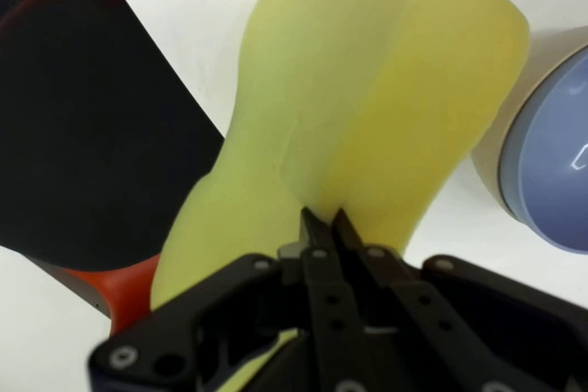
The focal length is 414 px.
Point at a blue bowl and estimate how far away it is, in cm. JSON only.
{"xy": [569, 149], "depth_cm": 34.1}
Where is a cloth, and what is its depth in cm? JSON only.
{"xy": [431, 109], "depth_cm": 14.9}
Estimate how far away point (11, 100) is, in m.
0.560
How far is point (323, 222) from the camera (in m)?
0.154
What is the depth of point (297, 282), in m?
0.121
